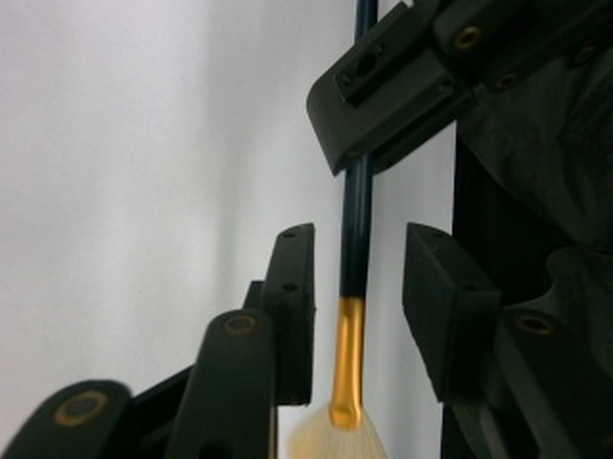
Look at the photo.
Please report the distance between the lens and the point at (27,284). Report lengths in cm. Digits only. -> 16.7
Please report the distance between the lens and the point at (428,146). Report lengths in cm. Digits only. -> 18.4
Please report the distance between the lens and the point at (135,255). Report lengths in cm. Digits only. -> 17.1
Please report the distance between the lens and the point at (389,362). Report lengths in cm. Digits only. -> 18.5
